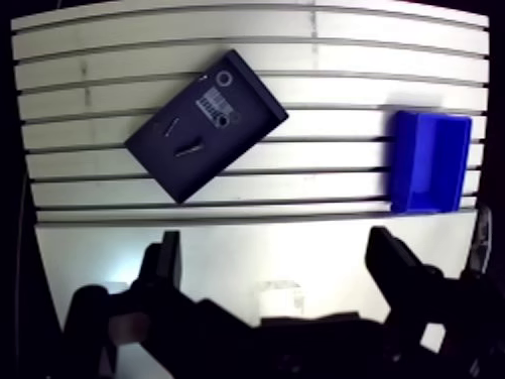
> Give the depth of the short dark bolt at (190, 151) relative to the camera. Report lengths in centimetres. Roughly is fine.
57 cm from the camera.
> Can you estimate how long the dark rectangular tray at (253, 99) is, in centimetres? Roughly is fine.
close to 22 cm
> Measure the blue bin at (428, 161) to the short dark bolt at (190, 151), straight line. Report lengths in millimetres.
It's about 398 mm.
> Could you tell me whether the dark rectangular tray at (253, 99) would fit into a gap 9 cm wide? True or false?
false
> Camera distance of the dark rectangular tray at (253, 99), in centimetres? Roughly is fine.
Roughly 55 cm from the viewpoint.
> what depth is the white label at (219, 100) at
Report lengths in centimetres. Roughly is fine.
That's 55 cm.
